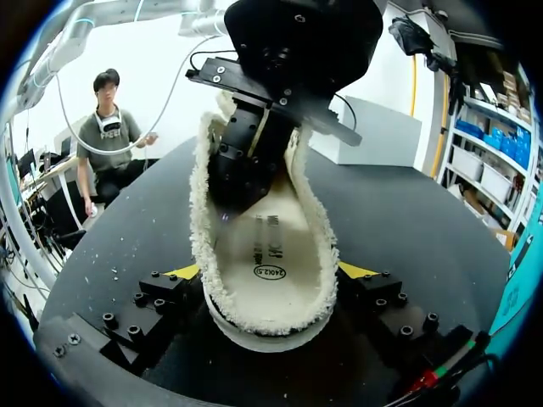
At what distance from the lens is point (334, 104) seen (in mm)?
309

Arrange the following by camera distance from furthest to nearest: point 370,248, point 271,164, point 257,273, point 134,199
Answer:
point 134,199 → point 370,248 → point 271,164 → point 257,273

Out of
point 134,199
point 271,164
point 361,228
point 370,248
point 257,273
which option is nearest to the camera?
point 257,273

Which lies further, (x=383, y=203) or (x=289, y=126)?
(x=383, y=203)

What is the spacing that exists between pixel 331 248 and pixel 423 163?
2.234 meters

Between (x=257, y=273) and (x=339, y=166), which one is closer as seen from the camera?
(x=257, y=273)

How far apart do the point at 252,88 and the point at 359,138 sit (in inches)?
3.27

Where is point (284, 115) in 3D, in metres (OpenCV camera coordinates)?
(0.008, -0.055, 0.105)

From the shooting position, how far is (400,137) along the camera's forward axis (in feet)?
1.122

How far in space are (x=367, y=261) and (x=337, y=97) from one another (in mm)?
307

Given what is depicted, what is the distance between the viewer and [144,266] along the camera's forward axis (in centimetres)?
11.4

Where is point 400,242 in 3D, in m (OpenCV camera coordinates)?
(0.133, 0.042, 0.150)

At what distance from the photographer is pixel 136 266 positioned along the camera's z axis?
11.2 cm

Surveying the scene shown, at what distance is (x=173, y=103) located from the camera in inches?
43.34

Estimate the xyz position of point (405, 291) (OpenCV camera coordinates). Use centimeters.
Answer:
(10.6, 7.1, 10.0)

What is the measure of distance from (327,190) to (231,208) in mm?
159

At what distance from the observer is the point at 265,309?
0.072 meters

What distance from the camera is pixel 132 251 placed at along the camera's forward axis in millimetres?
126

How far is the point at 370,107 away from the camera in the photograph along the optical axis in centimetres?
29.0

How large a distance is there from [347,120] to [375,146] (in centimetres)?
10.1

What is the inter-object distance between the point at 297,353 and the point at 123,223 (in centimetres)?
21.8

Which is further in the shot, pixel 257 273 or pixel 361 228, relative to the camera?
pixel 361 228

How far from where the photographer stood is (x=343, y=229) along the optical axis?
0.559 feet
